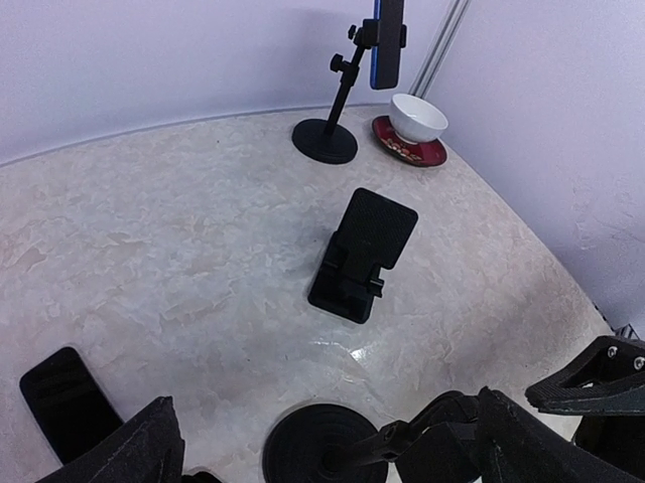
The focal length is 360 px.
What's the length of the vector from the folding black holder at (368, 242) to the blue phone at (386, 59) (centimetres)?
That's roughly 25.4 centimetres.
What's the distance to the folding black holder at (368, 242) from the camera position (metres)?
Looks like 0.355 metres.
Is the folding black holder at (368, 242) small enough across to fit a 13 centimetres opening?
yep
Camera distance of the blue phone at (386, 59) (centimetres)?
Somewhere near 42.5 centimetres.
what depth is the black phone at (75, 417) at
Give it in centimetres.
The camera is 22.4 centimetres from the black phone at (75, 417).
